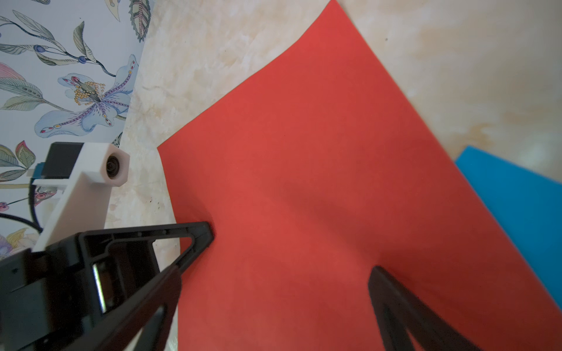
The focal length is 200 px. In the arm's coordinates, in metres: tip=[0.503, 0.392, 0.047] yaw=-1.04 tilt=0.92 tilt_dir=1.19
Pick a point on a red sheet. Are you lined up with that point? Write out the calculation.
Red sheet: pixel (323, 180)
Where the gripper would land if lowered vertically: (303, 271)
Gap right in the picture: about 0.015 m
Gap up in the picture: about 0.048 m
Picture right, in the arm's axes = (cos(yaw), sin(yaw)) = (cos(-1.04), sin(-1.04)) = (0.506, -0.862)
Picture up, in the arm's axes = (-sin(yaw), cos(yaw)) = (0.862, 0.506)
Move = gap right * picture right + gap up * picture up = 0.015 * (0.506, -0.862) + 0.048 * (0.862, 0.506) = (0.049, 0.011) m
New position = tip + move = (0.503, 0.392) + (0.049, 0.011) = (0.552, 0.403) m
Length of the move = sqrt(0.049^2 + 0.011^2) = 0.050 m
Lined up (within 0.02 m)? 0.050 >= 0.02, so no
